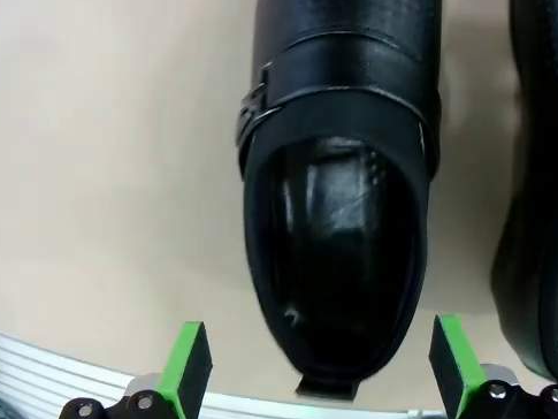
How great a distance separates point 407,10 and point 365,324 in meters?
0.123

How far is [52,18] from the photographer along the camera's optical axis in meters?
0.224

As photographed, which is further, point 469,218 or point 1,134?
point 1,134

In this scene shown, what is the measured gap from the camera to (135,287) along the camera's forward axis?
0.275 m

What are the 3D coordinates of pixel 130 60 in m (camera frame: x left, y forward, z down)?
(0.088, 0.224, -0.086)

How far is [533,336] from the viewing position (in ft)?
0.497

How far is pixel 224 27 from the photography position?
209 mm

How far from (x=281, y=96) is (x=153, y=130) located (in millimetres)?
128

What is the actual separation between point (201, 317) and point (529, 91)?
23.7 centimetres

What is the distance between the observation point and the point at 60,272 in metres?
0.286

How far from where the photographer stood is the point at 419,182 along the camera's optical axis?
12.8 centimetres

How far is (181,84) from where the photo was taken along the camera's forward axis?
224mm

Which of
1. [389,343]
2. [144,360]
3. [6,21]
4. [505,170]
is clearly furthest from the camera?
[144,360]

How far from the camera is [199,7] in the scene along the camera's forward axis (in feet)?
0.683

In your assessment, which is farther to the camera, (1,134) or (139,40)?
(1,134)

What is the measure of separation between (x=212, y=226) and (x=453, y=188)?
141 millimetres

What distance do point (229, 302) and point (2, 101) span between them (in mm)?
217

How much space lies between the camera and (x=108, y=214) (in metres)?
0.260

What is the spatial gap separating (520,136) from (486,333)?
128 mm

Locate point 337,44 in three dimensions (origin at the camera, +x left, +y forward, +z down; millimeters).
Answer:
(-19, 129, -54)

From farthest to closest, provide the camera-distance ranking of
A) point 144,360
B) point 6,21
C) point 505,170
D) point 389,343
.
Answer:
point 144,360 → point 6,21 → point 505,170 → point 389,343

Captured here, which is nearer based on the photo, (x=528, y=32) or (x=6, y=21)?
(x=528, y=32)

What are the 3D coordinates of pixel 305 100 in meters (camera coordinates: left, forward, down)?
(-0.008, 0.126, -0.033)
